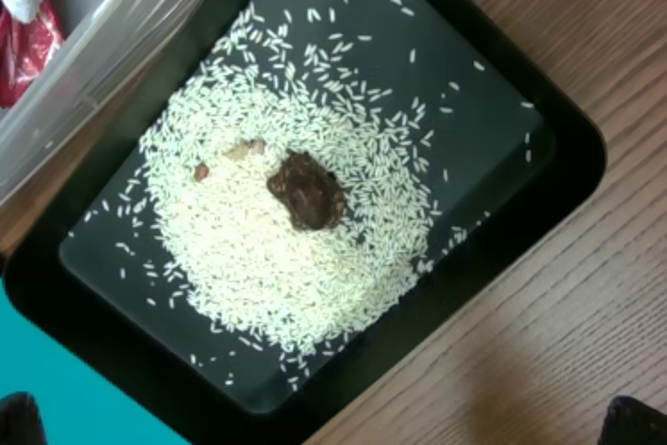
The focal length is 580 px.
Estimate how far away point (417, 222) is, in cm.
31.7
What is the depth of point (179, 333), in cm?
35.5
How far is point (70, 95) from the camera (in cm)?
28.8
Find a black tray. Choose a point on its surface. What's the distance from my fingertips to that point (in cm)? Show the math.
Where the fingertips would meet: pixel (317, 427), depth ≈ 9.5 cm
Black tray: pixel (242, 415), depth ≈ 36.7 cm
Forward = object depth − fingertip depth = 36.7 − 9.5 = 27.2 cm
Right of the fingertips ≈ -4.8 cm
Down from the fingertips ≈ 9.3 cm
Straight-line distance = √(forward² + right² + down²) = √(27.2² + (-4.8)² + 9.3²) = 29.1 cm
